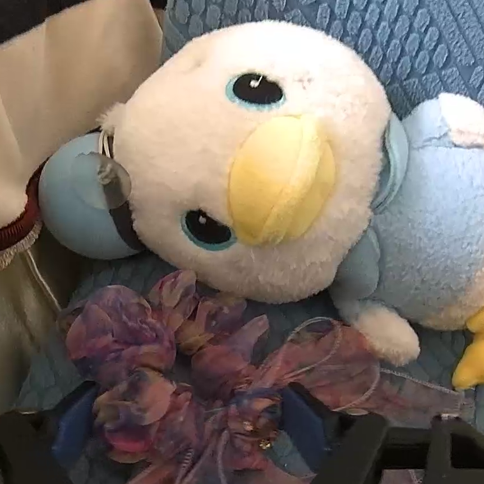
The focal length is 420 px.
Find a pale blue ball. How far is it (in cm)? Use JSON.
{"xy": [81, 204], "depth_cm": 18.7}
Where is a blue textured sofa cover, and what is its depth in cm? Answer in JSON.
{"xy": [418, 24], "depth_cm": 16.7}
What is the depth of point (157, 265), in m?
0.226
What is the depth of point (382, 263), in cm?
17.6
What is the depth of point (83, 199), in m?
0.185
